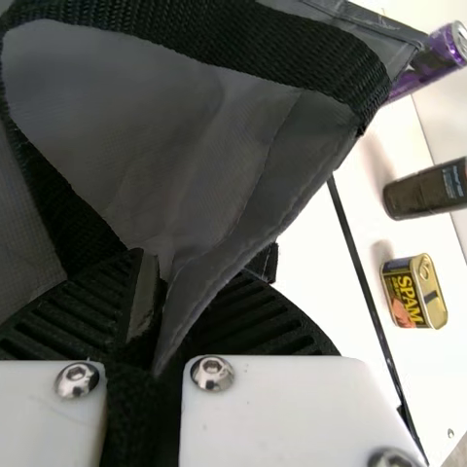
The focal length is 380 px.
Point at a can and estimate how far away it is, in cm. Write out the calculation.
Position in the image: (412, 287)
Edges: (403, 257), (423, 327)
Size in pixels = sqrt((423 - 403)**2 + (327 - 257)**2) = 73 px
Real size ~ 9.2 cm
Distance from the camera = focal length * real size / size in pixels = 380 * 9.2 / 73 = 47.9 cm
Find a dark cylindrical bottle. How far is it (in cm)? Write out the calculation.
Position in the image: (466, 182)
Edges: (440, 165), (450, 210)
Size in pixels = sqrt((450 - 440)**2 + (210 - 165)**2) = 46 px
Real size ~ 6.1 cm
Distance from the camera = focal length * real size / size in pixels = 380 * 6.1 / 46 = 50.4 cm
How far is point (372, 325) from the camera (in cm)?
48.6
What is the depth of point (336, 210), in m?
0.50
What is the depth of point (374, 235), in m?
0.53
